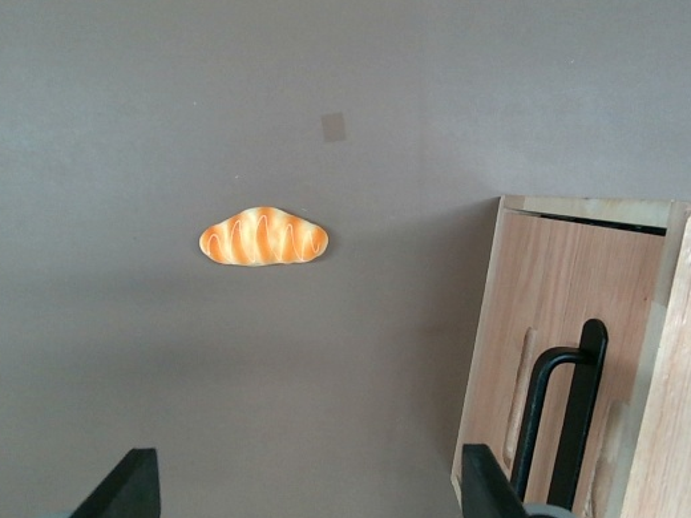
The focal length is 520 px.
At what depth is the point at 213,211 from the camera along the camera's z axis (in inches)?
22.76

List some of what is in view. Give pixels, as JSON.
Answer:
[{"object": "top drawer", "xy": [554, 338]}]

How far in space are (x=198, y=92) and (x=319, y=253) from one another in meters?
0.22

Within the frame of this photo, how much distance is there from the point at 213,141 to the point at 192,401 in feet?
0.99

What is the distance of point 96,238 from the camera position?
585mm

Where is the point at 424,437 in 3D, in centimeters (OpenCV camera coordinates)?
(9.3, 21.0, 60.3)

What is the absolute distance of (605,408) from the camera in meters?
0.30

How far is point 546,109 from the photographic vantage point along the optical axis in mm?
557

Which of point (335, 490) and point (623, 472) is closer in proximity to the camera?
point (623, 472)

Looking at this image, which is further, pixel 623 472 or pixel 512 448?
pixel 512 448

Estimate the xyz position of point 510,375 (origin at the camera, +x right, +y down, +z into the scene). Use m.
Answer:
(0.149, 0.105, 0.462)

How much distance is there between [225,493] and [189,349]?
0.18m

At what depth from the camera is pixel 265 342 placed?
594mm

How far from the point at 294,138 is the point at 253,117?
5.0 cm

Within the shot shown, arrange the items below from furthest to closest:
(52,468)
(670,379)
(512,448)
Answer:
(52,468), (512,448), (670,379)

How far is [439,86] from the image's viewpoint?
556 mm

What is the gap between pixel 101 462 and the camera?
61.8cm

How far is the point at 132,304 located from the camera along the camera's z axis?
1.946 ft
